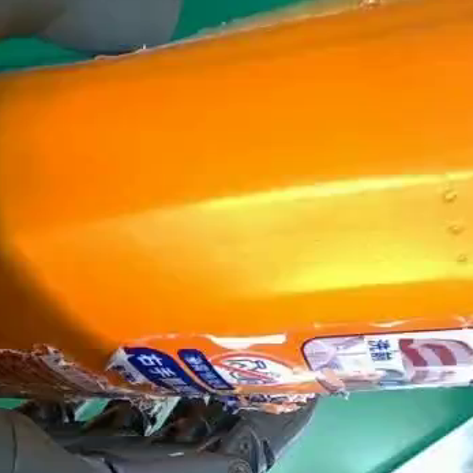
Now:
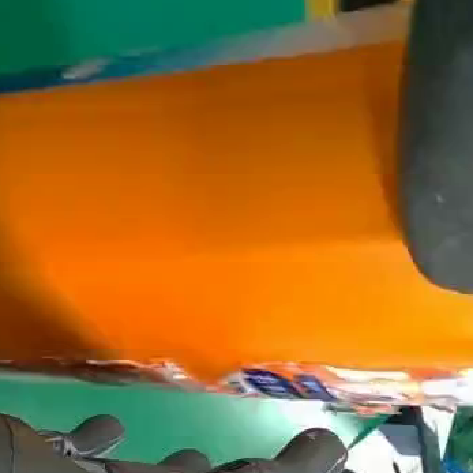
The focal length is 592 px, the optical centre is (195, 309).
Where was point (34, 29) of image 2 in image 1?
out of view
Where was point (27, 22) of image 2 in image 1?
out of view
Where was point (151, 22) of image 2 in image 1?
out of view
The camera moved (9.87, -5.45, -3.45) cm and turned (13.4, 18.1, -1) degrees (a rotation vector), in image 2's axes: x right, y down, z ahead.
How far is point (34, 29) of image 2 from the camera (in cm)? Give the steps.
Match in image 1: out of view, so can't triangulate
Depth ≈ 24.0 cm
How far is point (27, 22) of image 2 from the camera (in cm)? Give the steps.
Match in image 1: out of view, so can't triangulate
Depth ≈ 23.7 cm
